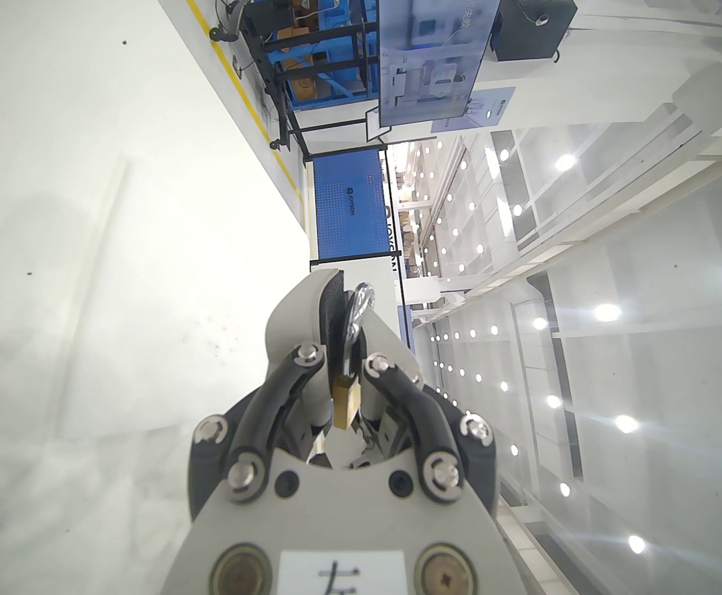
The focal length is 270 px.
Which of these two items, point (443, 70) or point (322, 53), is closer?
point (443, 70)

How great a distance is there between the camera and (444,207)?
27.213 ft

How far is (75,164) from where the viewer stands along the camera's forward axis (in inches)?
6.15

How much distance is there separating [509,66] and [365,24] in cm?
150.6

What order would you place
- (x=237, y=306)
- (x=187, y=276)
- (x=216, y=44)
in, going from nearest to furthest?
1. (x=187, y=276)
2. (x=237, y=306)
3. (x=216, y=44)

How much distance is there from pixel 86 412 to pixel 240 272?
228 mm

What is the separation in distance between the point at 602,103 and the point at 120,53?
4259 millimetres

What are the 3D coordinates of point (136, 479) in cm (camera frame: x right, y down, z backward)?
(-16.3, 13.8, -19.2)

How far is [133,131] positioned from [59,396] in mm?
198

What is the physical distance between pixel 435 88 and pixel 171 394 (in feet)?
8.932

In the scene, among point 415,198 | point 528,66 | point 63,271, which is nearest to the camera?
point 63,271

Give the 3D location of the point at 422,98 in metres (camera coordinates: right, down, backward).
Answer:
(0.614, -1.694, -2.228)

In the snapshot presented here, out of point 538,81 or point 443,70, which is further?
point 538,81

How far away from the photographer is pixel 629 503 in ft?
13.093

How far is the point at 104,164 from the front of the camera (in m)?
0.176

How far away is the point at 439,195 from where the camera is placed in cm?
813.0

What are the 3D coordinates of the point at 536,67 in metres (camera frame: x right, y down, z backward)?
(1.726, -2.141, -2.313)

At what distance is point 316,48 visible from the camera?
223.5cm

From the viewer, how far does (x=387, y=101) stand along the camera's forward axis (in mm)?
2243

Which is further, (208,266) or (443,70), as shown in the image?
(443,70)

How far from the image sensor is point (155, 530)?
203 mm

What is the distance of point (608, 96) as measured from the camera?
2.533 m

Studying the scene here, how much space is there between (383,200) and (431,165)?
5.585 m
